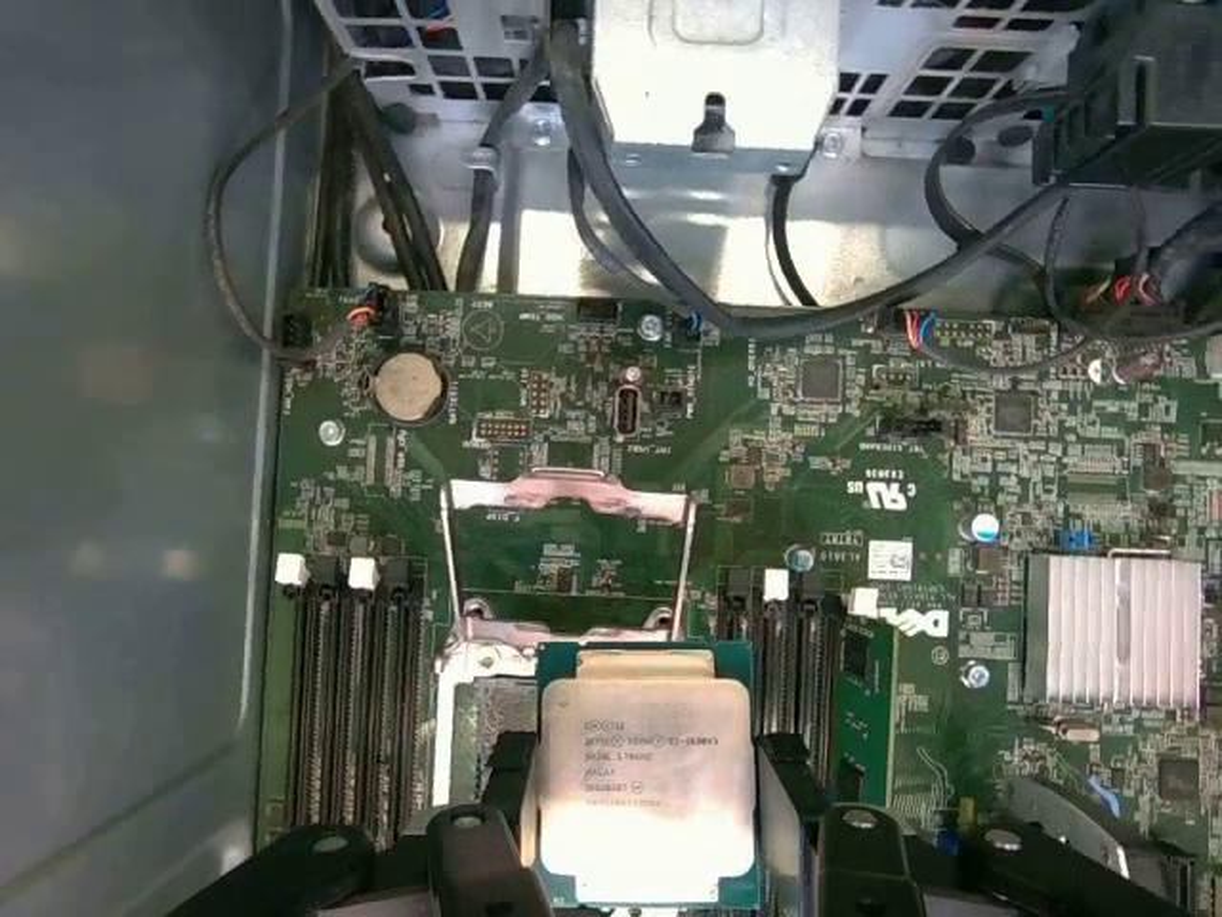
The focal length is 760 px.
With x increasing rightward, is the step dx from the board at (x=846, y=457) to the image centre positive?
no
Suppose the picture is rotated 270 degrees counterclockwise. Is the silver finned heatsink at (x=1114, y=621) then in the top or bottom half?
bottom
